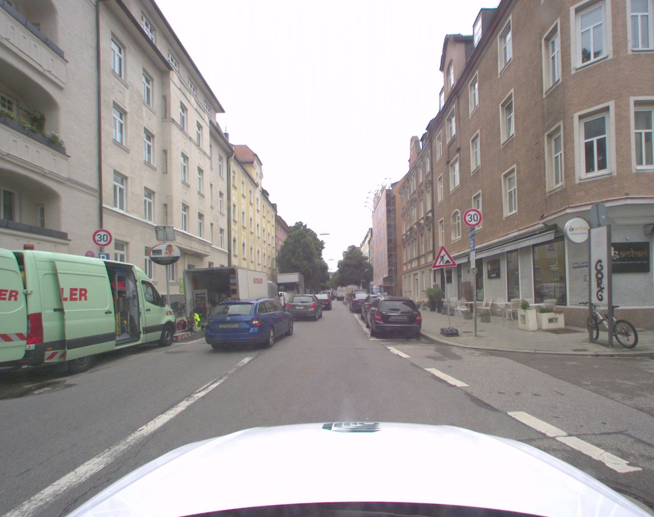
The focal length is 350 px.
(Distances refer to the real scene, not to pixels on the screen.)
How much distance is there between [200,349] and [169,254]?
191 inches

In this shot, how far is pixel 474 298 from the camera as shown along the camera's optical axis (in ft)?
65.8

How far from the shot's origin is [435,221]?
2837 centimetres

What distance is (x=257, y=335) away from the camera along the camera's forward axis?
9.20 metres

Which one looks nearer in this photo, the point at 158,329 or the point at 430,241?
the point at 158,329

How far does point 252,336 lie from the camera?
9.09 m

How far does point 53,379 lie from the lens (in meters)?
6.96

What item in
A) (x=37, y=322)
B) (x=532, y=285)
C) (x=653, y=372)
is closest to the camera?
(x=653, y=372)

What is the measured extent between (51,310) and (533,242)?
588 inches

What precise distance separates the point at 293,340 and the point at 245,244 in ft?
111

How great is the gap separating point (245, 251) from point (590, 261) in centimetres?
3878

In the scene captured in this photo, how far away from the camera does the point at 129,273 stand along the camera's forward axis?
10.2 m

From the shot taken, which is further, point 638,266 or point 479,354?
point 638,266

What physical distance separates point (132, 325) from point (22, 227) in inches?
272

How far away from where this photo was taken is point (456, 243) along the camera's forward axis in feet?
75.9

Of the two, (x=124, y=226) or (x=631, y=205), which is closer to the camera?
(x=631, y=205)

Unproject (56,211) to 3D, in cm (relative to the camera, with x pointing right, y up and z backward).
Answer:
(-1117, 187, -1542)

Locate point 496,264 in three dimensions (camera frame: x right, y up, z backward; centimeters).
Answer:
(852, -30, -1705)

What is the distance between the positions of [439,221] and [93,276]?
2392 centimetres

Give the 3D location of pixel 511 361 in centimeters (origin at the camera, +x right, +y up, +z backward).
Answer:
(398, -219, -713)

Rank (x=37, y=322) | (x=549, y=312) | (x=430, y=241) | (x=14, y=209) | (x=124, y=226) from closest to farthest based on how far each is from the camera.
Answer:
(x=37, y=322), (x=549, y=312), (x=14, y=209), (x=124, y=226), (x=430, y=241)

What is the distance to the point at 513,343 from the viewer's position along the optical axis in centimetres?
919

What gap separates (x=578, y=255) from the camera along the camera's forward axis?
11.2m
